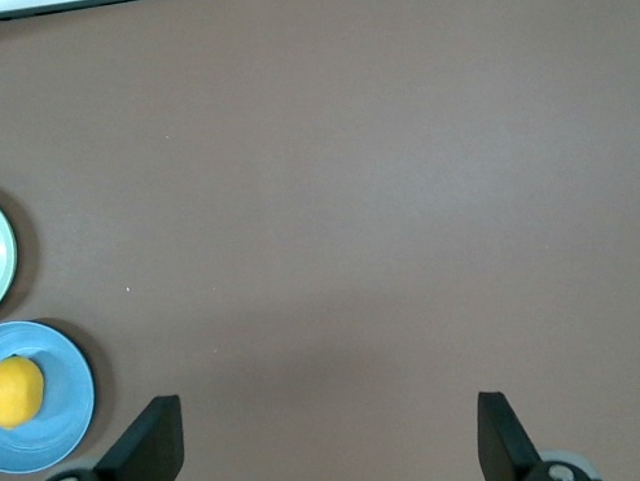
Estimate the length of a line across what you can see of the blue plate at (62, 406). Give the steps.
Real span ≈ 19.7 cm
Edge pixels: (20, 322), (20, 473)
Span in pixels = 473 - 322 = 151 px
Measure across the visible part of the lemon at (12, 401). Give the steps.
Real span ≈ 8.7 cm
Edge pixels: (12, 357), (12, 428)
Span in pixels = 428 - 357 = 71 px
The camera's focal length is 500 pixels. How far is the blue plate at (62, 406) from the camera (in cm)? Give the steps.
Distance = focal length × real span / span in pixels = 500 × 19.7 / 151 = 65.2 cm
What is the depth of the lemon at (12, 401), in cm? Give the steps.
Distance = focal length × real span / span in pixels = 500 × 8.7 / 71 = 61.3 cm
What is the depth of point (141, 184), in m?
0.672
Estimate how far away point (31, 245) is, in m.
0.677
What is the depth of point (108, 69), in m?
0.675
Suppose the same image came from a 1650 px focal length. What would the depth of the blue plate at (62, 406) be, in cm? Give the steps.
Distance = focal length × real span / span in pixels = 1650 × 19.7 / 151 = 215.3 cm
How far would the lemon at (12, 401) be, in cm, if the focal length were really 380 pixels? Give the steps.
Distance = focal length × real span / span in pixels = 380 × 8.7 / 71 = 46.6 cm
